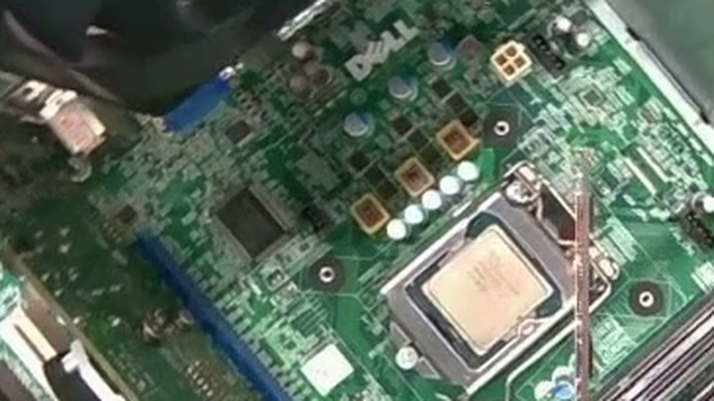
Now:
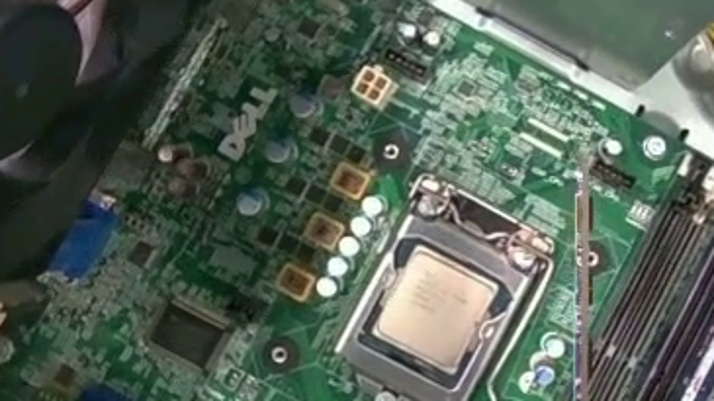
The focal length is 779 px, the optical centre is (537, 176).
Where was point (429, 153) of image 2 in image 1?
[535, 143]
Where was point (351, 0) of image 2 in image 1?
out of view
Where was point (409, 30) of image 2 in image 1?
[564, 24]
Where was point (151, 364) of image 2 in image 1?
[207, 236]
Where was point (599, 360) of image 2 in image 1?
[619, 397]
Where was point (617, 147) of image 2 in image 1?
[712, 205]
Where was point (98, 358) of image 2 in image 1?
[162, 212]
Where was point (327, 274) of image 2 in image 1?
[401, 218]
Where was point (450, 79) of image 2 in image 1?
[581, 83]
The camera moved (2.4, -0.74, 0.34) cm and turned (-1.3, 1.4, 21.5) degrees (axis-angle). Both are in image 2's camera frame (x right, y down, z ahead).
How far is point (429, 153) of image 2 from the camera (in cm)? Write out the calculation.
Match in image 1: (535, 143)
Lens distortion: small
With the camera's turn undone = (535, 143) rotated by (1.3, -1.4, -21.5) degrees = (501, 132)
Shift in x = 501 - 429 = 72 px
Pixels from centre = 501 - 537 = -36 px
Depth = (focal length · move right - pixels from centre · move ahead) / shift = (779 · 2.4 - (-36) · 0.34) / 72 = (1869.6 - (-12.24)) / 72 = 1881.84 / 72 = 26.1 cm
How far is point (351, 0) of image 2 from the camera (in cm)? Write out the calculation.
Match in image 1: out of view, so can't triangulate
Estimated depth ≈ 26.0 cm
